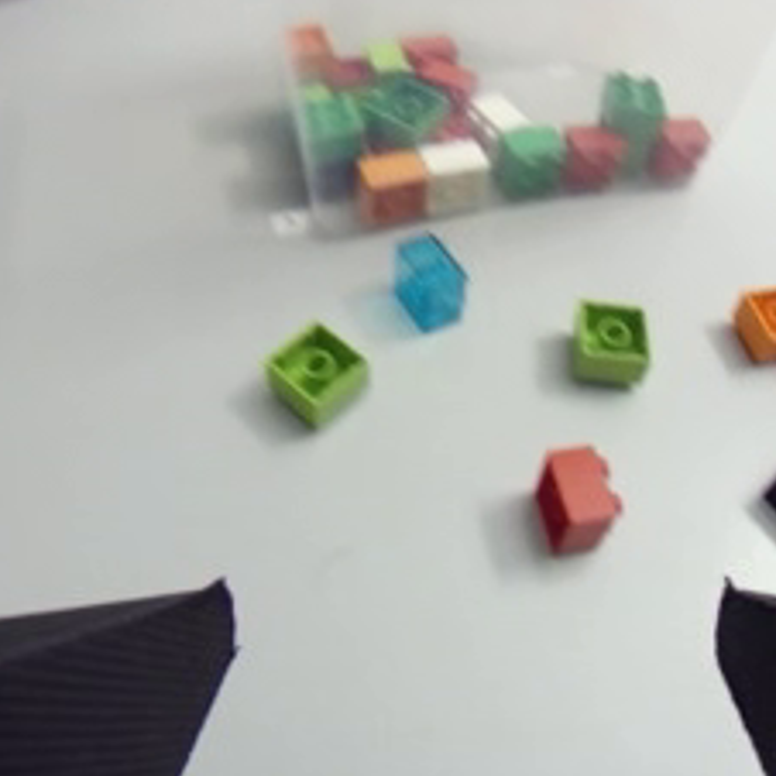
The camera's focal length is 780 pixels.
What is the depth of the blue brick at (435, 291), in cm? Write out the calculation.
Real span ≈ 4.2 cm
Edge pixels: (400, 244), (455, 318)
Apparent span = sqrt((455 - 400)^2 + (318 - 244)^2) = 92 px
Depth = focal length * real span / apparent span = 780 * 4.2 / 92 = 35.6 cm
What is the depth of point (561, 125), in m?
0.370
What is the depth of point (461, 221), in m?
0.405
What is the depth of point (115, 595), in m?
0.275
